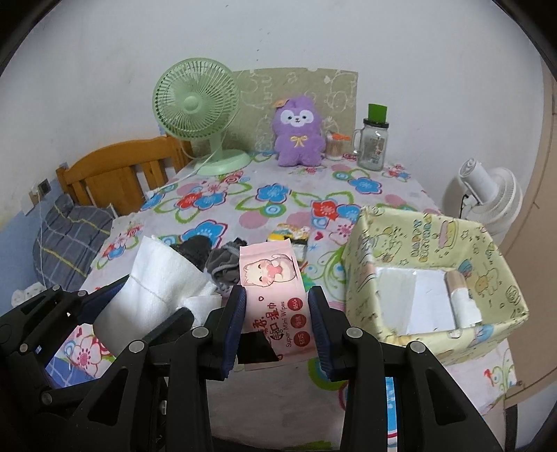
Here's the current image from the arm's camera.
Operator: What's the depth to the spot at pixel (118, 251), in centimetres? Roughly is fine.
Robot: 33 cm
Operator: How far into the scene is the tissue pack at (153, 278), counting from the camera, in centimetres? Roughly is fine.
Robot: 11 cm
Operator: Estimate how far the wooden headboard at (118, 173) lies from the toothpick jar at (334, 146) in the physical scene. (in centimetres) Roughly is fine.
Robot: 86 cm
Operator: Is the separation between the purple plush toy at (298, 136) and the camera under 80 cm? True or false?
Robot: True
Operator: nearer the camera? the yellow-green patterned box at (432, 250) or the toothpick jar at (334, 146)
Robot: The yellow-green patterned box
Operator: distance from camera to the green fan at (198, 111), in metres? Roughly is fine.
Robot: 0.40 m
